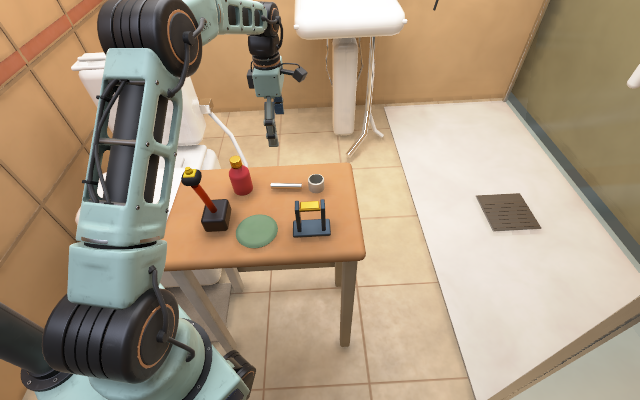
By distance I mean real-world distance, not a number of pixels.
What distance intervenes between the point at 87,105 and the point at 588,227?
9.735 ft

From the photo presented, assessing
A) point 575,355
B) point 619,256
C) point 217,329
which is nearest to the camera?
point 575,355

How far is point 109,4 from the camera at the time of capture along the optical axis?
1.260ft

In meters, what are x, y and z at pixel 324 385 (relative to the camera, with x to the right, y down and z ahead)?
(0.019, 0.790, 1.416)

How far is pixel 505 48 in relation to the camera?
2561mm

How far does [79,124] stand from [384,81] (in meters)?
2.130

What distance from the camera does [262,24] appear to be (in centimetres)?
65.9

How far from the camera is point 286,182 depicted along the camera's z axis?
1.113 meters

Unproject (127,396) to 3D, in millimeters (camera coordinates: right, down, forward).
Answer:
(-238, 243, 412)

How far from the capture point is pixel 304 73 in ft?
2.507

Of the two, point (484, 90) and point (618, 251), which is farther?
point (484, 90)

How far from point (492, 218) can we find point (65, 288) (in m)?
2.345

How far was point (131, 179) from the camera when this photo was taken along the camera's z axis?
36.5 cm

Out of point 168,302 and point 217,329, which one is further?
point 217,329

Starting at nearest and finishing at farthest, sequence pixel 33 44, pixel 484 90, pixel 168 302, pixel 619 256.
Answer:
pixel 168 302
pixel 33 44
pixel 619 256
pixel 484 90

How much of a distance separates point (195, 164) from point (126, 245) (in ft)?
4.273

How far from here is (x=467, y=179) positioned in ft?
7.206

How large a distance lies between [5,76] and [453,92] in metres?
2.867

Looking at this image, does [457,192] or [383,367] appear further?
[457,192]

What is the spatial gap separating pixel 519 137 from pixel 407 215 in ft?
3.907

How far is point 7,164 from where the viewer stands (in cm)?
140.6

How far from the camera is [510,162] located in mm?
2295

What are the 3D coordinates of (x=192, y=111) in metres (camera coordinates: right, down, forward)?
(-0.596, -0.414, 1.556)
